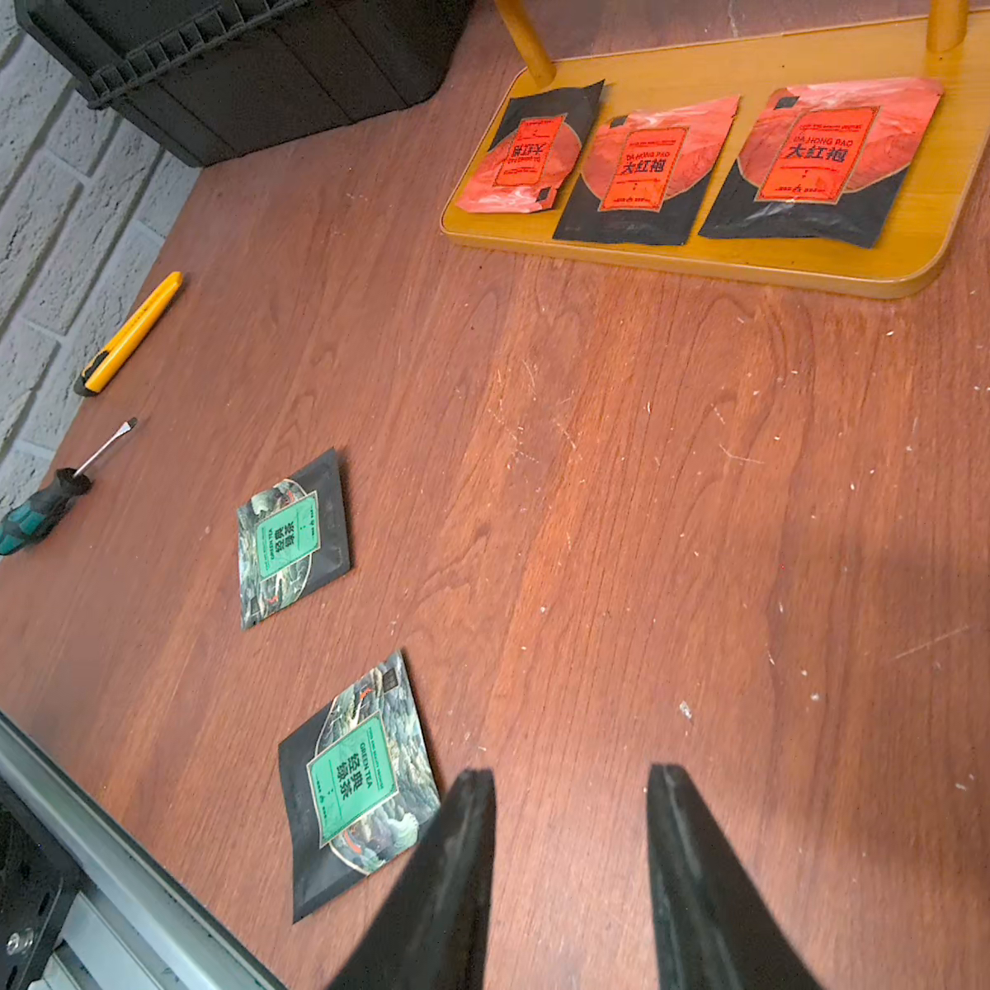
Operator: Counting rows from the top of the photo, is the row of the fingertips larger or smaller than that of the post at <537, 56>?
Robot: larger
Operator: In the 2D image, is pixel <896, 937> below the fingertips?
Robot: yes
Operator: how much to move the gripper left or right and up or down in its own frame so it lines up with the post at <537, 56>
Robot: 2.7 cm to the left / 15.9 cm up
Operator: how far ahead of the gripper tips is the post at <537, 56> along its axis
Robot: 37.6 cm
